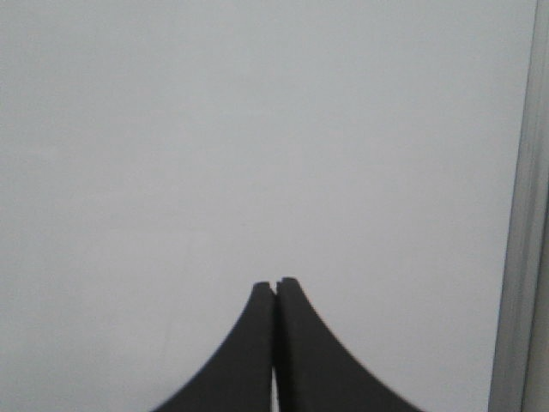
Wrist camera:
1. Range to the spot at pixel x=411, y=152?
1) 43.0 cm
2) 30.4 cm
2
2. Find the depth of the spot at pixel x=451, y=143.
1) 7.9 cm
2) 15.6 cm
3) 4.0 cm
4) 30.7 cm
4
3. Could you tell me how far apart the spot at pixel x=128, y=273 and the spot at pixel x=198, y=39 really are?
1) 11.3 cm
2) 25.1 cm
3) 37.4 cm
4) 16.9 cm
4
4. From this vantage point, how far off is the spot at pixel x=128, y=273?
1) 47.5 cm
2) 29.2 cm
2
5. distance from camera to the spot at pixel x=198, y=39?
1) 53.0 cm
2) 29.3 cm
2
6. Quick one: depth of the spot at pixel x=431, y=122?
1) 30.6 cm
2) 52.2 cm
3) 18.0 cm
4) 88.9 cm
1
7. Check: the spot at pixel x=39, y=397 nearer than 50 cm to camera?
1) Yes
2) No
1
